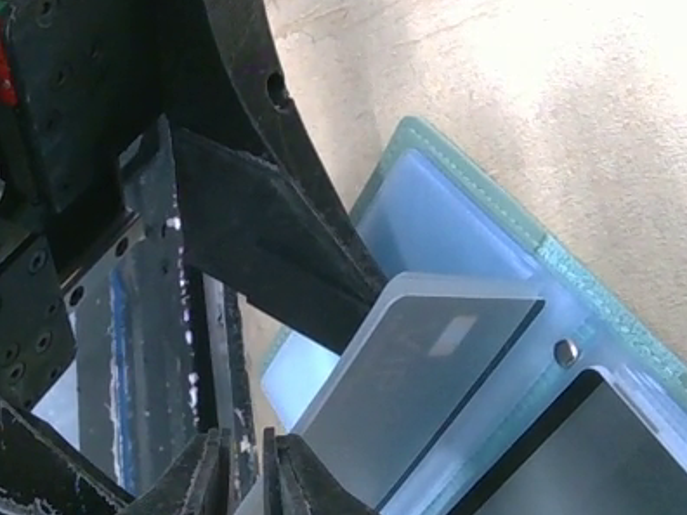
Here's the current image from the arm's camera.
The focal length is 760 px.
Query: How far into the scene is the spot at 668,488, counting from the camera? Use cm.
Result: 15.4 centimetres
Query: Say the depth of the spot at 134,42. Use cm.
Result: 15.8 centimetres
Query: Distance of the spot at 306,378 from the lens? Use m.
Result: 0.233 metres
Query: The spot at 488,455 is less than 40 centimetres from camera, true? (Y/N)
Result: Y
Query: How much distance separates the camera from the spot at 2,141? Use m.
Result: 0.146 metres
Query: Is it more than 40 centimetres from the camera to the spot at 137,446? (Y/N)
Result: N
